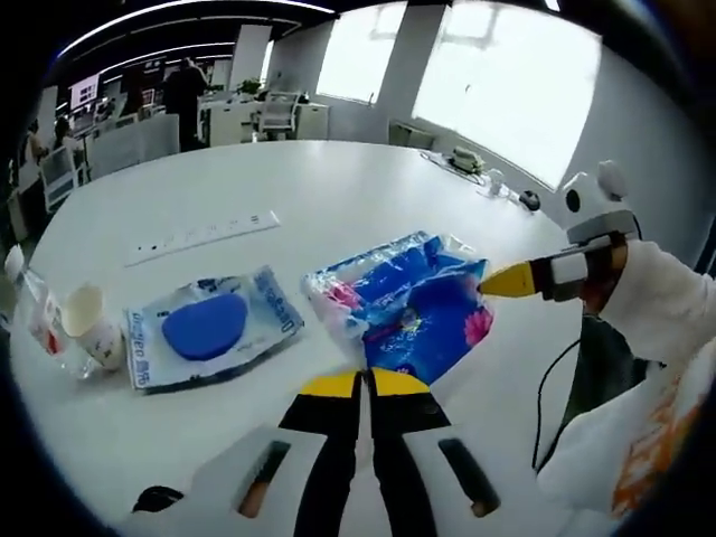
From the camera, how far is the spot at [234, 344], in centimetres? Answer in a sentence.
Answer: Seen from the camera, the spot at [234, 344] lies at a depth of 21.1 centimetres.
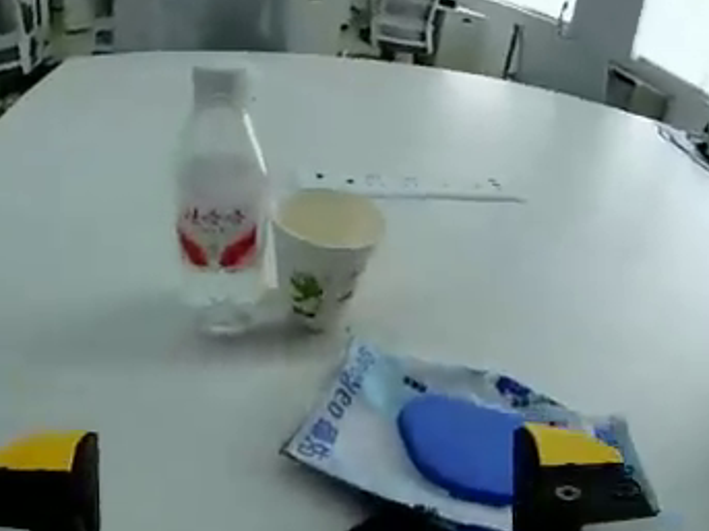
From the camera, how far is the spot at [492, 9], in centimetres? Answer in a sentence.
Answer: Seen from the camera, the spot at [492, 9] lies at a depth of 338.1 centimetres.
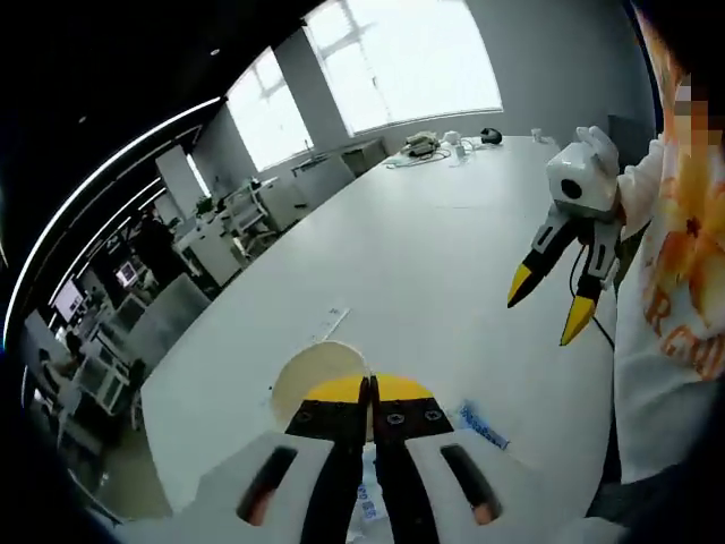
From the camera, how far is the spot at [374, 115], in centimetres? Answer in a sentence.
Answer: Seen from the camera, the spot at [374, 115] lies at a depth of 221.5 centimetres.
